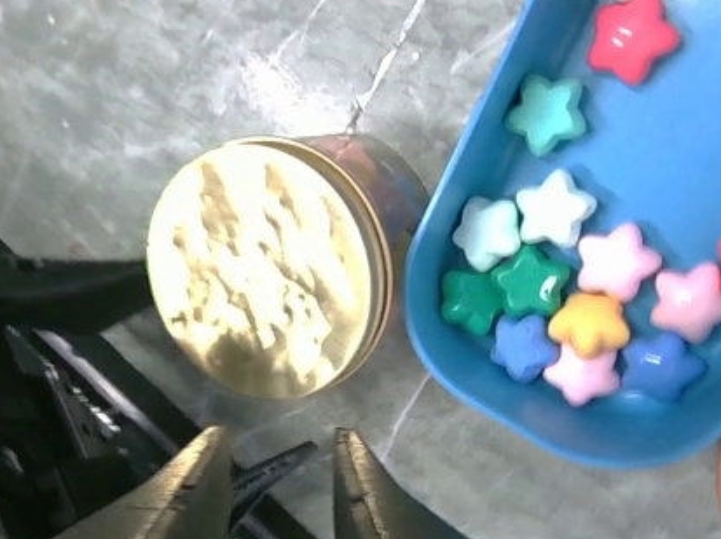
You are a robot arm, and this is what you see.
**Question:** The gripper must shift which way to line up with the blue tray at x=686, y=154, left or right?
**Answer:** right

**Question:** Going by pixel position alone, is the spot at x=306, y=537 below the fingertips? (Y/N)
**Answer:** Y

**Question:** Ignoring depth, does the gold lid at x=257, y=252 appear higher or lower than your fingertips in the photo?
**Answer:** higher

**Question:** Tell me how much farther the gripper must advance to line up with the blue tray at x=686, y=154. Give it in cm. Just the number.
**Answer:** 9.4

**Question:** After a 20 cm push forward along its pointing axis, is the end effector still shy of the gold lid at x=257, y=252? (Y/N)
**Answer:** N

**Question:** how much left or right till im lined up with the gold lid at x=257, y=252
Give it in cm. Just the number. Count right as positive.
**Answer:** -0.9

